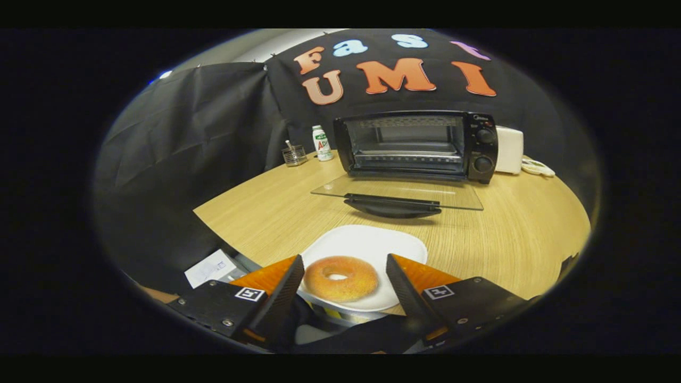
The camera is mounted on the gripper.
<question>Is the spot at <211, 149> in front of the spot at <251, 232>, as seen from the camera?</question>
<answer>no</answer>
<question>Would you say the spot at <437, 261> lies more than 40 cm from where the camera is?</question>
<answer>no</answer>
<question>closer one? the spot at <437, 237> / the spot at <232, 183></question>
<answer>the spot at <437, 237></answer>
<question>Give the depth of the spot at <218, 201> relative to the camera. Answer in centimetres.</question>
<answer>53.2 cm</answer>
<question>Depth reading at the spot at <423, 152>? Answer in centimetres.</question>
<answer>34.8 cm</answer>
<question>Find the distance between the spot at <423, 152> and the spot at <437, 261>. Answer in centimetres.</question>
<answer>27.7 cm</answer>
